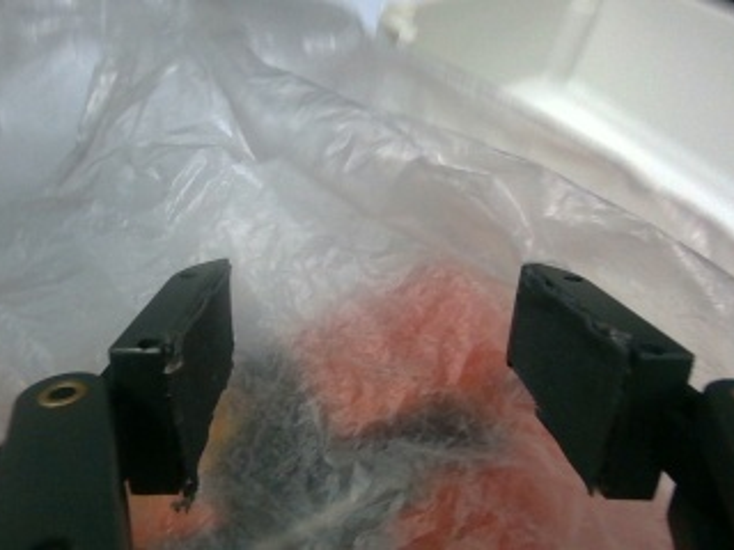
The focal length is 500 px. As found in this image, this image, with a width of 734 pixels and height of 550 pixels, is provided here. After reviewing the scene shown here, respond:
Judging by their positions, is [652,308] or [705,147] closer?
[652,308]

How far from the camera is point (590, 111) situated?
377 millimetres

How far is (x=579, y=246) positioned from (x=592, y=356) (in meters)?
0.207

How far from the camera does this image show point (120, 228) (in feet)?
0.789

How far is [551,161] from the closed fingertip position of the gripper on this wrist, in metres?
0.268

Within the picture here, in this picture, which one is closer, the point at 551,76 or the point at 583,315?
the point at 583,315

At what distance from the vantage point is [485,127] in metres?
0.343

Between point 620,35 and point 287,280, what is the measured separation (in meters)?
0.290

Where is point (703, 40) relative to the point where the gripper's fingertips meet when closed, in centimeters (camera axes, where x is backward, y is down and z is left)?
(-20.5, -14.8, -20.3)

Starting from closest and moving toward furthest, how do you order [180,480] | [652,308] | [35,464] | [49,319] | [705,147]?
[35,464]
[180,480]
[49,319]
[652,308]
[705,147]

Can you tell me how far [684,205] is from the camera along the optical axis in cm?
32.3

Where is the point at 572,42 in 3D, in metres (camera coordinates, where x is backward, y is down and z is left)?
(-0.369, -0.167, -0.146)

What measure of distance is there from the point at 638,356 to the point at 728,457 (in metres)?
0.017

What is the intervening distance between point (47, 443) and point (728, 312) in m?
0.303

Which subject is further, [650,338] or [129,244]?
[129,244]

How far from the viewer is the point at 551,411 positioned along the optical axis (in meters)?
0.099

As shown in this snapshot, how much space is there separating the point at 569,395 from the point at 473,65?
0.961ft

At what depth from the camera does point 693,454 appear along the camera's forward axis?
72mm

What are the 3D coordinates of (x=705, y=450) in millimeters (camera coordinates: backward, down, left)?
(-69, 23, -44)

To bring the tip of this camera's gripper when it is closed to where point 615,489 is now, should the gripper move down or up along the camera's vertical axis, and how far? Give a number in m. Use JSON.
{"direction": "down", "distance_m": 0.028}

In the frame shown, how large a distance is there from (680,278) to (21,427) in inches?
11.72

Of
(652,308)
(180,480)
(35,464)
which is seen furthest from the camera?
(652,308)

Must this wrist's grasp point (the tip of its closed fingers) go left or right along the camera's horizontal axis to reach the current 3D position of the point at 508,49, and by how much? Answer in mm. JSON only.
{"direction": "right", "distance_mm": 96}

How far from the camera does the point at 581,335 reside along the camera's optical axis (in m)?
0.088

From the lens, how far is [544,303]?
101 millimetres

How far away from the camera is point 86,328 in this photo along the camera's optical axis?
205 millimetres

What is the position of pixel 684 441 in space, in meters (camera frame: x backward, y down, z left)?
(-0.075, 0.024, -0.045)
